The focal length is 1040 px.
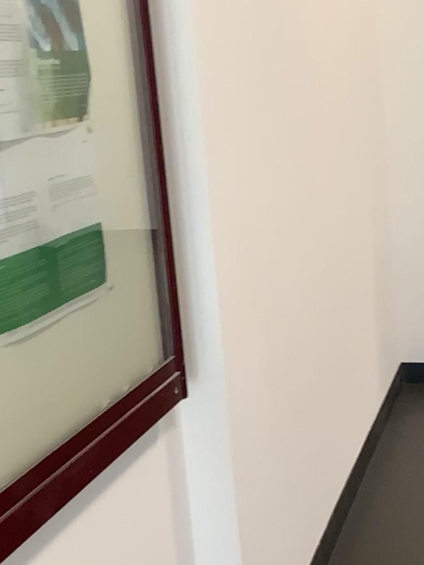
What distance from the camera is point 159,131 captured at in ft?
6.77

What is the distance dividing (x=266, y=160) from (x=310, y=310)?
23.0 inches

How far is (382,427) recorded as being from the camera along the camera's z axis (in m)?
3.96

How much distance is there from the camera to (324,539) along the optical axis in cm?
306

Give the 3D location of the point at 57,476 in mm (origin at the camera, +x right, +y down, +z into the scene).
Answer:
(-239, 301, 1635)

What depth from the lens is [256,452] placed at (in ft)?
7.96

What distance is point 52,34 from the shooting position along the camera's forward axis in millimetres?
1684

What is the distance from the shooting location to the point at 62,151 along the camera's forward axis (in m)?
1.72

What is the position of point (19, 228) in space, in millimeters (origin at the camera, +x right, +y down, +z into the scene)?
(-292, -82, 1584)

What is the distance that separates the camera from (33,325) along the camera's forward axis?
1.63 meters

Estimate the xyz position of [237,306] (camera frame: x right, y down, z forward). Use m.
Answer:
(0.06, 0.05, 2.32)

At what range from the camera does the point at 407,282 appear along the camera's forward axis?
4.36 meters

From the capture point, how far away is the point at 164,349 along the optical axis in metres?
2.10
